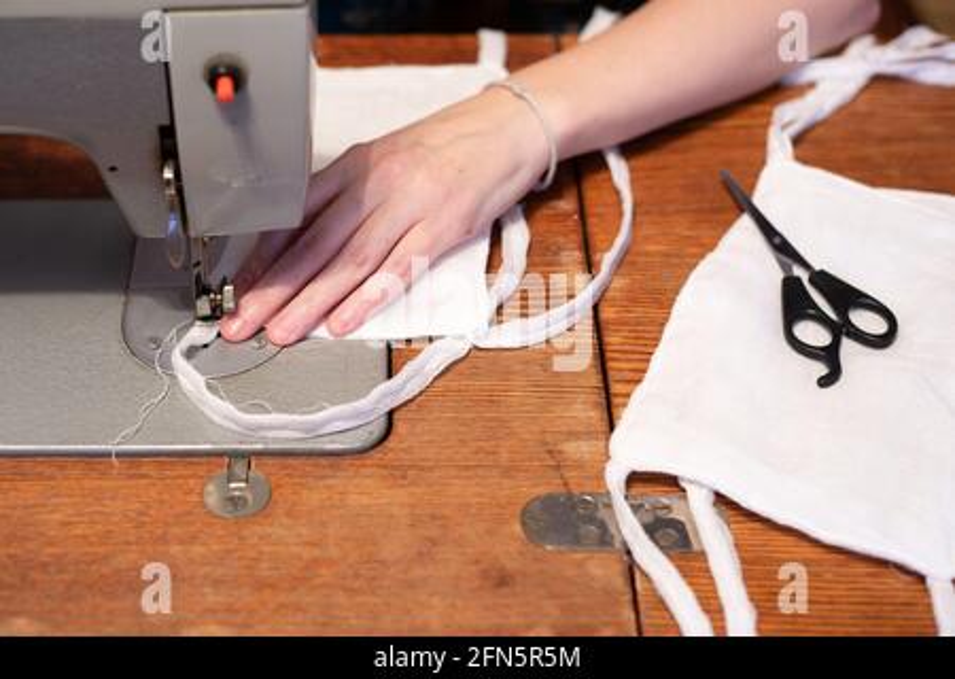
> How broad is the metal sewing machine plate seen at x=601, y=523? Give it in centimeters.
3.2 centimeters
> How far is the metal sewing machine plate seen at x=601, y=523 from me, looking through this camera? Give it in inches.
41.6 inches
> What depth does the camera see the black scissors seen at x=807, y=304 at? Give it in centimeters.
115.3 centimeters
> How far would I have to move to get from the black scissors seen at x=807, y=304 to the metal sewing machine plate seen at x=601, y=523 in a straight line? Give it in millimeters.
206 millimeters
